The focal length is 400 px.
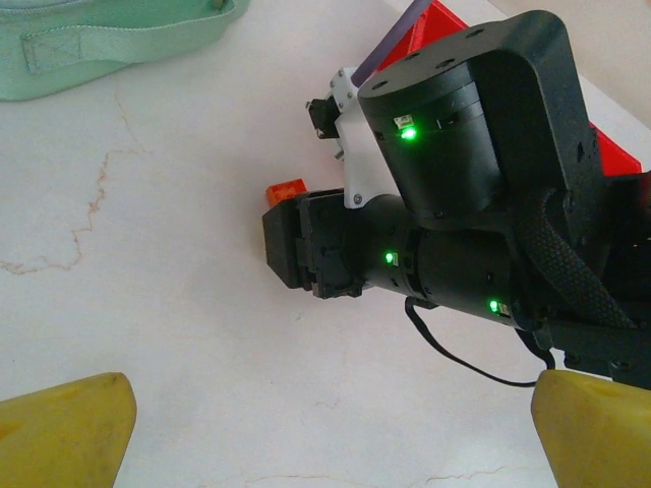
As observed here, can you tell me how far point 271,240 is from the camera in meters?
0.275

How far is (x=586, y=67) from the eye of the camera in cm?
68.2

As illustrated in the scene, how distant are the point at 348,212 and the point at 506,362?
0.278m

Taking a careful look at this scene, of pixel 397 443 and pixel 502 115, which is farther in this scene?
pixel 397 443

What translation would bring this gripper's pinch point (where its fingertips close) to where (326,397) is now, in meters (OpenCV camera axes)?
(-0.002, 0.084, 0.214)

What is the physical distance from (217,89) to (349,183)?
173mm

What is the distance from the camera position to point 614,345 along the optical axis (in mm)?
128

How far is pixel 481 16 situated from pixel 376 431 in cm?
56.2

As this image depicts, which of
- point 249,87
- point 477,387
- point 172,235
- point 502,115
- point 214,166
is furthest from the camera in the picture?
point 477,387

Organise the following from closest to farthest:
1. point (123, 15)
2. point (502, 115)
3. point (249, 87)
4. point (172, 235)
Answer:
point (502, 115) → point (123, 15) → point (172, 235) → point (249, 87)

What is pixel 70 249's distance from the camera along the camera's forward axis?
253 mm

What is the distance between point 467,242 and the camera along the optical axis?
0.172 m

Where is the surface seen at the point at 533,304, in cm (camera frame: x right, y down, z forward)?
(8.0, 2.4, 15.3)

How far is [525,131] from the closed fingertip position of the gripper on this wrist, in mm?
100

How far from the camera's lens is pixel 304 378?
0.997 ft

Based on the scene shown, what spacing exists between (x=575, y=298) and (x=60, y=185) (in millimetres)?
293

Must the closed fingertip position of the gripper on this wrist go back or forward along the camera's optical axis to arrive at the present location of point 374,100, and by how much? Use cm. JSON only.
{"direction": "forward", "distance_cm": 4.7}

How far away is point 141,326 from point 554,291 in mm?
238

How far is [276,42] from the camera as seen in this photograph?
0.378 m

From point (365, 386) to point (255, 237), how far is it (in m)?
0.150

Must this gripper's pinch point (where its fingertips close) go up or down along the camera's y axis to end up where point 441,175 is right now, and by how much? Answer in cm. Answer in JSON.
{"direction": "up", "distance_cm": 5.9}

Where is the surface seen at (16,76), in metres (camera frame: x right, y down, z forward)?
(-0.182, -0.098, 0.233)

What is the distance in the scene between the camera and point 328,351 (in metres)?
0.319

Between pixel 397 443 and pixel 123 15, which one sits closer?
pixel 123 15

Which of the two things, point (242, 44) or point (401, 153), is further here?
point (242, 44)

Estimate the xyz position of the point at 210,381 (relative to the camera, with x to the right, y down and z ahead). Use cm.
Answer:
(-7.9, 9.4, 27.2)

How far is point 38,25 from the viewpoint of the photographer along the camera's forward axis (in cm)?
20.8
